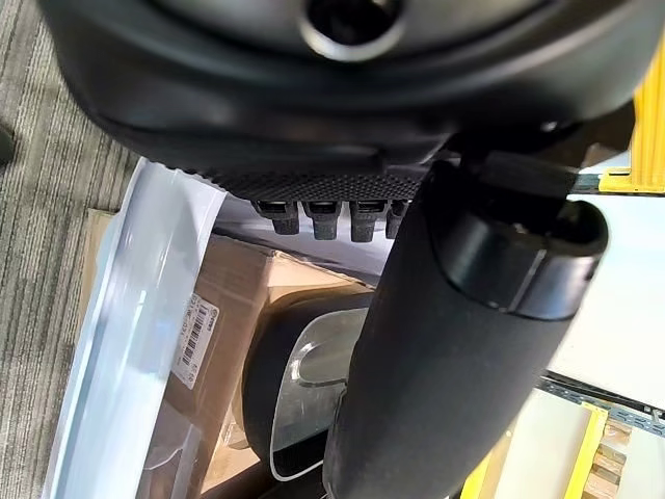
Relative to the camera, point (441, 424) sits at a depth of 7.2 cm.
Of point (302, 256) and point (395, 400), the one with the larger depth is point (302, 256).
From the viewpoint of this photo, point (26, 389) is 48.8 cm away.
The distance from the camera to point (14, 400) comes out to 47.8 cm.
